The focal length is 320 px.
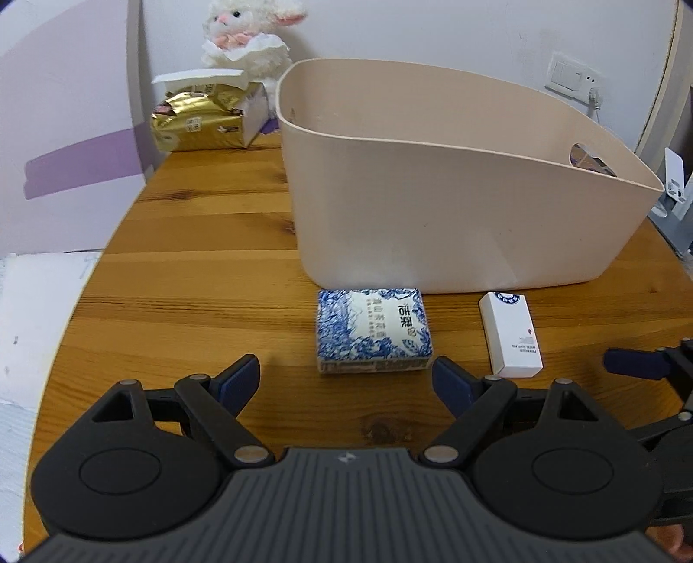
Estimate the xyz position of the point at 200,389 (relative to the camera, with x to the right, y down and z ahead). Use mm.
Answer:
(-45, 33, 88)

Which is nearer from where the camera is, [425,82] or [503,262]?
[503,262]

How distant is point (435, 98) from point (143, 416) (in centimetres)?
34.1

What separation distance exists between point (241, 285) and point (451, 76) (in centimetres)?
27.9

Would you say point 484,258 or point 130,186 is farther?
point 130,186

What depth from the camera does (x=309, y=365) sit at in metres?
0.184

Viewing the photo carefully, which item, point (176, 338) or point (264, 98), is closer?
point (176, 338)

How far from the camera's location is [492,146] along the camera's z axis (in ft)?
1.053

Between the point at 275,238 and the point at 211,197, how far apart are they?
9.6 centimetres

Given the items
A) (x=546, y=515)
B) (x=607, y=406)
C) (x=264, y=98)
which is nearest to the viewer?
(x=546, y=515)

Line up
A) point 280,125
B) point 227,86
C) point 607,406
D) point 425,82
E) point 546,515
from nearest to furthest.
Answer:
point 546,515 → point 280,125 → point 607,406 → point 425,82 → point 227,86

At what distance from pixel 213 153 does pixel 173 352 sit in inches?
10.70

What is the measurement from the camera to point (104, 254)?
0.767 feet

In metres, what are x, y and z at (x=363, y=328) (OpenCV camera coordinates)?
(0.009, 0.026, 0.176)

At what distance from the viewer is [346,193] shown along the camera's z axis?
0.143m

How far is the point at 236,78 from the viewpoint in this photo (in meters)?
0.304

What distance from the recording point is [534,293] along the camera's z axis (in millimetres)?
229

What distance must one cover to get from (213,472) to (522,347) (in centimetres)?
18.8

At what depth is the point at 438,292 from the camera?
213 mm

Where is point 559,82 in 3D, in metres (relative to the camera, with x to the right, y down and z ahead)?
(0.449, -0.420, 0.475)

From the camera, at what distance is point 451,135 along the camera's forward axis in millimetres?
314

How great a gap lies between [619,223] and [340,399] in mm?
219

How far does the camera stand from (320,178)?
0.458 ft
